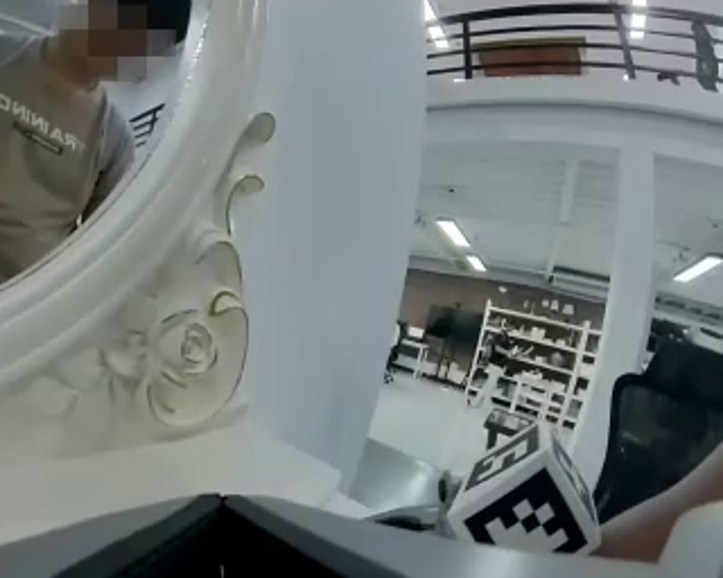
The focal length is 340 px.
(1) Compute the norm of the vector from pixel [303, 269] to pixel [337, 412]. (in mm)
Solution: 333 millimeters.
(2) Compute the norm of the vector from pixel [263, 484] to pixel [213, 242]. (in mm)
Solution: 208 millimeters.
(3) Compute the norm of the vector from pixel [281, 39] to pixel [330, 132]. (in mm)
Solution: 142 millimeters.
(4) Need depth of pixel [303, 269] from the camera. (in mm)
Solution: 444 millimeters.
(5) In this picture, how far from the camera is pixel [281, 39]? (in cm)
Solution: 33.8 centimeters.
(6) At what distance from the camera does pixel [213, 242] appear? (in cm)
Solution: 26.4 centimeters.
